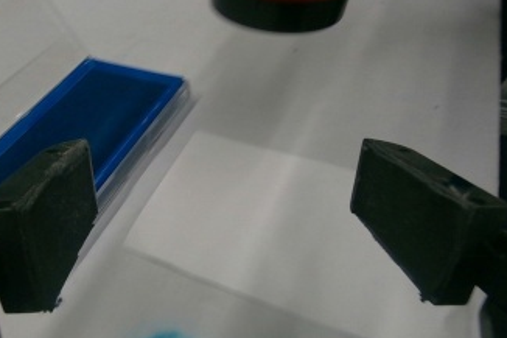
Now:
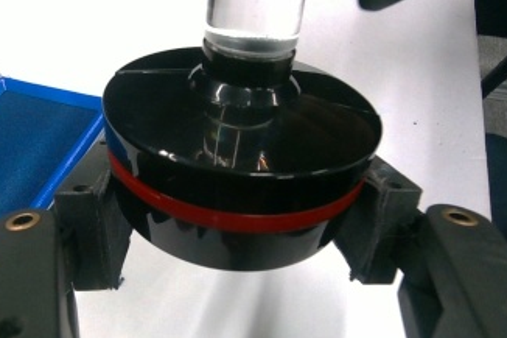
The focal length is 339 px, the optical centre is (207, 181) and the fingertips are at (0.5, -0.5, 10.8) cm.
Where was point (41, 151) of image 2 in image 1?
[122, 112]
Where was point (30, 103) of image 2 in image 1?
[111, 79]
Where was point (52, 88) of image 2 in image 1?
[130, 68]
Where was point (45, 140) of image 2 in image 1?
[126, 105]
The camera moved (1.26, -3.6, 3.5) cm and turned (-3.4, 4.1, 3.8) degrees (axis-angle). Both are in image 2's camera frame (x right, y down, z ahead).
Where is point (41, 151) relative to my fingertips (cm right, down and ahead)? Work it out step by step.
Match in image 1: (122, 112)
Lens distortion: small
Corrected for the turn = (122, 112) rotated by (3.4, -4.1, -3.8) degrees = (89, 96)
Shift in y = 96 - 151 = -55 px
Pixels from centre = 96 - 181 = -85 px
Depth = (focal length * move down - pixels from centre * move ahead) / shift = (339 * (-3.6) - (-85) * 3.5) / (-55) = (-1220.4 - (-297.5)) / (-55) = -922.9 / (-55) = 16.8 cm
Right of the camera = (x - centre x) * depth / focal length = (41 - 207) * 16.8 / 339 = -8.2 cm
Down from the camera = (y - centre y) * depth / focal length = (151 - 181) * 16.8 / 339 = -1.5 cm
Offset = (right, down, depth) - fingertips = (-8.2, -1.5, 16.8) - (0.5, -0.5, 10.8) = (-8.7, -1.0, 6.0) cm
Between the fingers? no
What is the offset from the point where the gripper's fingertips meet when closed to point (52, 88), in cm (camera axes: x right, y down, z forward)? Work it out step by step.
Match in image 1: (130, 68)
Lens distortion: small
Corrected for the turn = (130, 68) rotated by (3.4, -4.1, -3.8) degrees = (94, 49)
Shift in x = 94 - 52 = 42 px
Pixels from centre = 94 - 207 = -113 px
Depth = (focal length * move right - pixels from centre * move ahead) / shift = (339 * 1.26 - (-113) * 3.5) / 42 = (427.14 - (-395.5)) / 42 = 822.64 / 42 = 19.6 cm
Right of the camera = (x - centre x) * depth / focal length = (52 - 207) * 19.6 / 339 = -9.0 cm
Down from the camera = (y - centre y) * depth / focal length = (88 - 181) * 19.6 / 339 = -5.4 cm
Offset = (right, down, depth) - fingertips = (-9.0, -5.4, 19.6) - (0.5, -0.5, 10.8) = (-9.5, -4.9, 8.8) cm
Between the fingers? no
